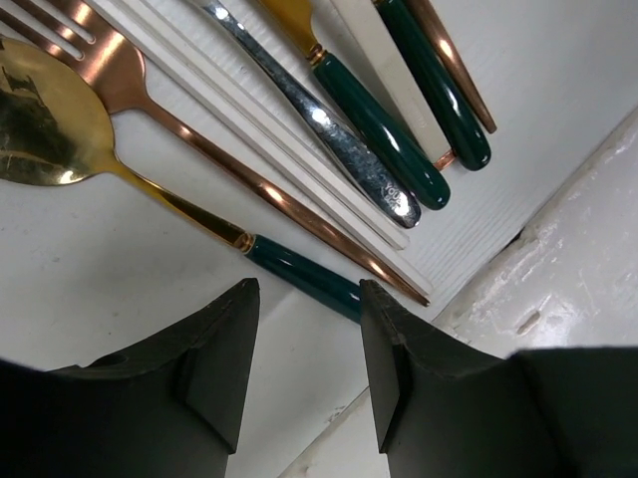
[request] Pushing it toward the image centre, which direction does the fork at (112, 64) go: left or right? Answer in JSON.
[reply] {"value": "right"}
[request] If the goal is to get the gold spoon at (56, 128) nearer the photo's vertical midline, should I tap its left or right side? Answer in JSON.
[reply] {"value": "left"}
